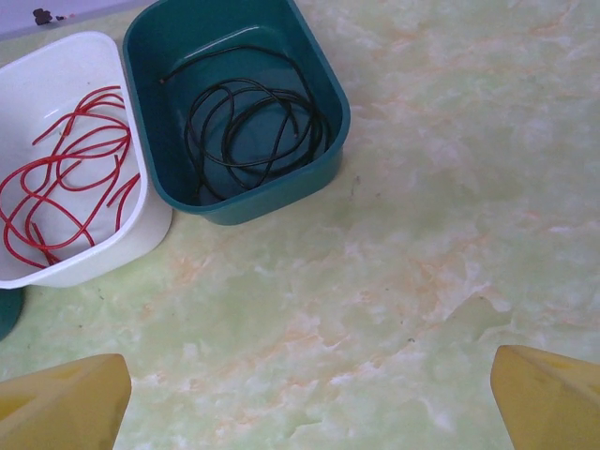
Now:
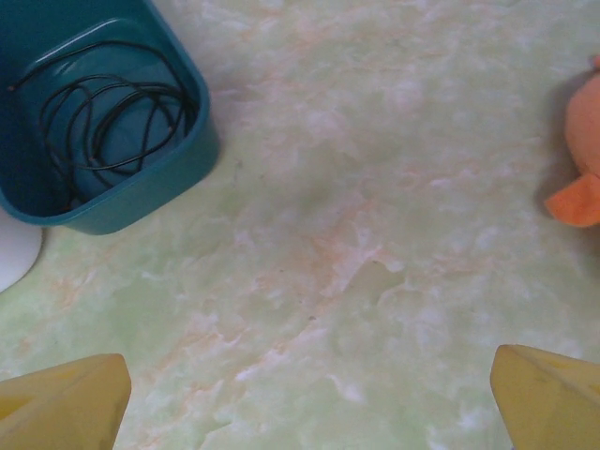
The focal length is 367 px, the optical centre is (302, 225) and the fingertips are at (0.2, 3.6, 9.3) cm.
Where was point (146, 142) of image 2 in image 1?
[277, 148]
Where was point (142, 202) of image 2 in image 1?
[267, 204]
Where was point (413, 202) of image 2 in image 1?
[530, 245]
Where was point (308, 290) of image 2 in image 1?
[411, 312]
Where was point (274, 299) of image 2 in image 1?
[376, 314]
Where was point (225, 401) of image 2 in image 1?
[318, 400]
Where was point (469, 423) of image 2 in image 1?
out of view
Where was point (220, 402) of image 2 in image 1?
[313, 400]
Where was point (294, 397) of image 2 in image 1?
[384, 412]
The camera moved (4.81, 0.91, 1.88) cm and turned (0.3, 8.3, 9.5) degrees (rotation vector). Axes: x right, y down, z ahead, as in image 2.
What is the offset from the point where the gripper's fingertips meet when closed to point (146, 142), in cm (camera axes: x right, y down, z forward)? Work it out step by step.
Same point in image 1: (277, 148)
Lens distortion: small
Without the rotation = (277, 148) rotated by (-0.3, -8.3, -9.5) degrees = (210, 158)
Parallax in x = 210 − 146 = 64 px
Pixels from centre = 210 − 302 = -92 px
Depth = (focal length × move right − pixels from centre × move ahead) ÷ parallax = (367 × 4.81 − (-92) × 1.88) ÷ 64 = (1765.27 − (-172.96)) ÷ 64 = 1938.23 ÷ 64 = 30.3 cm
Right of the camera = (x − centre x) × depth ÷ focal length = (146 − 302) × 30.3 ÷ 367 = -12.9 cm
Down from the camera = (y − centre y) × depth ÷ focal length = (142 − 225) × 30.3 ÷ 367 = -6.9 cm
From the fingertips = (right, down, depth) − fingertips = (-12.9, -6.9, 30.3) − (0.2, 3.6, 9.3) = (-13.1, -10.5, 21.0) cm
Between the fingers? no
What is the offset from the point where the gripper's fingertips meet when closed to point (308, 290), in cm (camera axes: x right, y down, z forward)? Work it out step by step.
Same point in image 1: (411, 312)
Lens distortion: small
Without the rotation = (411, 312) rotated by (-0.3, -8.3, -9.5) degrees = (368, 297)
Parallax in x = 368 − 308 = 60 px
Pixels from centre = 368 − 302 = 66 px
Depth = (focal length × move right − pixels from centre × move ahead) ÷ parallax = (367 × 4.81 − 66 × 1.88) ÷ 60 = (1765.27 − 124.08) ÷ 60 = 1641.19 ÷ 60 = 27.4 cm
Right of the camera = (x − centre x) × depth ÷ focal length = (308 − 302) × 27.4 ÷ 367 = 0.4 cm
Down from the camera = (y − centre y) × depth ÷ focal length = (290 − 225) × 27.4 ÷ 367 = 4.9 cm
From the fingertips = (right, down, depth) − fingertips = (0.4, 4.9, 27.4) − (0.2, 3.6, 9.3) = (0.2, 1.3, 18.1) cm
Between the fingers? no
